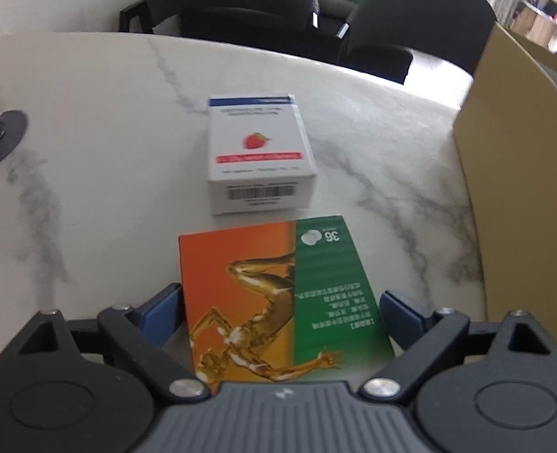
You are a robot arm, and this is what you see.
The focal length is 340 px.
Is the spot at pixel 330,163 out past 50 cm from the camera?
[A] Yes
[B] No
B
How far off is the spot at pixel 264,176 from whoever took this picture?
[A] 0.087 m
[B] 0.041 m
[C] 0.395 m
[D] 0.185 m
D
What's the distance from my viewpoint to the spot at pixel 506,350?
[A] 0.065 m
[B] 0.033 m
A
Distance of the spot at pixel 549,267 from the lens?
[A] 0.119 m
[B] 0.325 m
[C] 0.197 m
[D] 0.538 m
A
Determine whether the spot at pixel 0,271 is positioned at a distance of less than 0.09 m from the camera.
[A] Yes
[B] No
B
